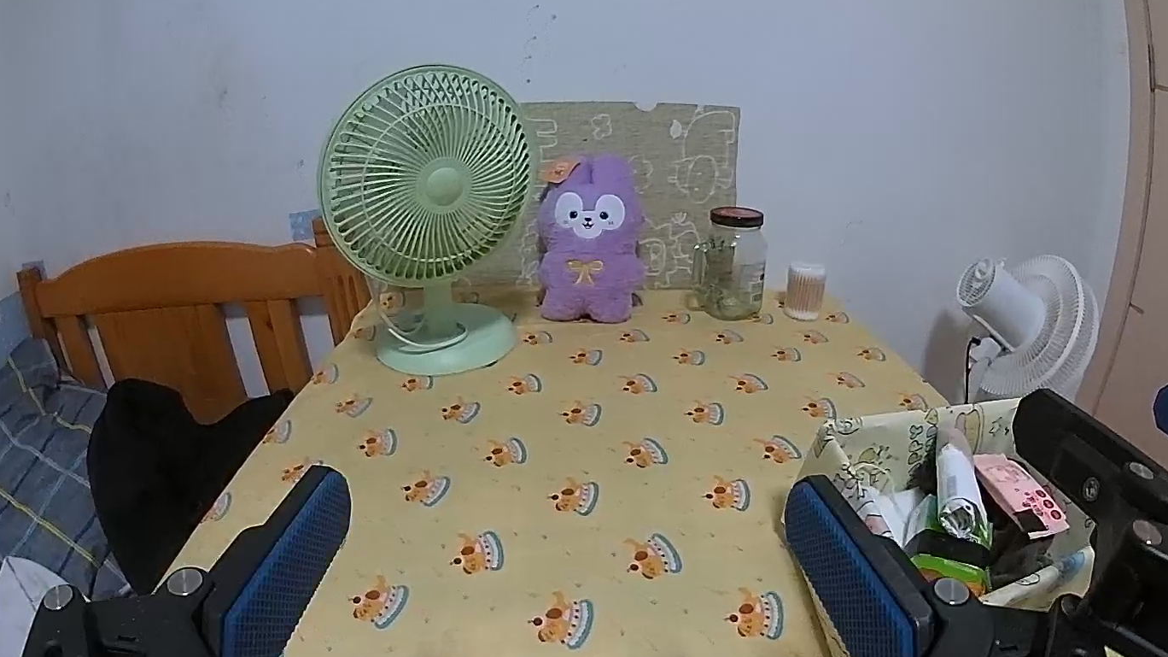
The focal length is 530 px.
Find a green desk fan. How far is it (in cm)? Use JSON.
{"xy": [431, 211], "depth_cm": 46.4}
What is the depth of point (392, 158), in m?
0.441
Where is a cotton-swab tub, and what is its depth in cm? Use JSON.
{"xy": [807, 290], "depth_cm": 66.9}
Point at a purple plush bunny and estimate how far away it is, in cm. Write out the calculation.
Position in the image: (589, 251)
Opposite edges: (592, 157), (592, 321)
Apparent size = 321 - 157 = 164 px
Physical size: about 22.6 cm
Distance from the camera = focal length * physical size / apparent size = 530 * 22.6 / 164 = 73.0 cm
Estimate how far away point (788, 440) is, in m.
0.436
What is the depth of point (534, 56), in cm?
66.7
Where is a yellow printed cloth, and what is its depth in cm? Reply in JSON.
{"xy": [559, 425], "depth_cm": 48.0}
